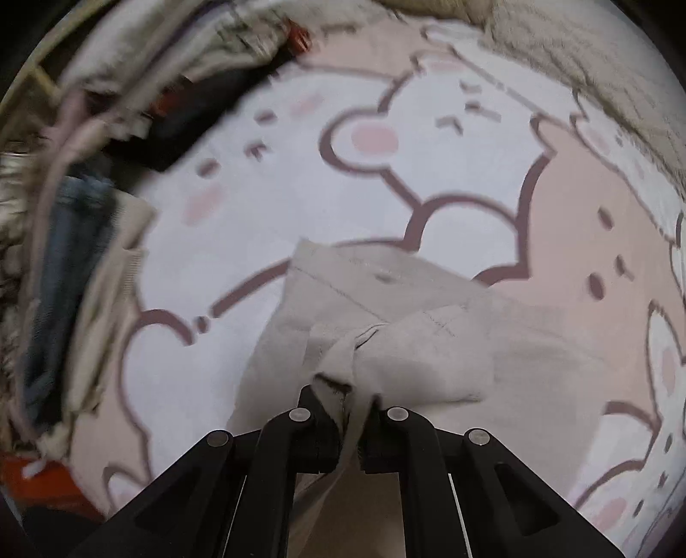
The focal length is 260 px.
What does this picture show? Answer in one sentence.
A black gripper holds a pale piece of fabric over a sheet with a cartoon animal print, with folded clothes piled to the left.
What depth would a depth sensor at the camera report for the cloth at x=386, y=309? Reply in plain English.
5.7 in, roughly.
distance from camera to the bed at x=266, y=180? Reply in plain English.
Around 8.1 in.
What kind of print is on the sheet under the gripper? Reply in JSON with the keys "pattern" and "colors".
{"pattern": "cartoon animals", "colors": ["white", "pink", "brown"]}
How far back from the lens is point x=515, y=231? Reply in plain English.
Depth: 6.7 in.
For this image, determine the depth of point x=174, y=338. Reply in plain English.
Roughly 6.8 in from the viewpoint.
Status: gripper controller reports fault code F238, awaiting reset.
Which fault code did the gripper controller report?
F238
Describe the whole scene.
A black two-fingered gripper is pinching a light beige cloth above what looks like a bed. The bed is covered with a sheet printed with cartoon animals in white and dusty pink. Folded clothes and fabrics are piled along the left side, and a pale textured fabric lies at the upper right.
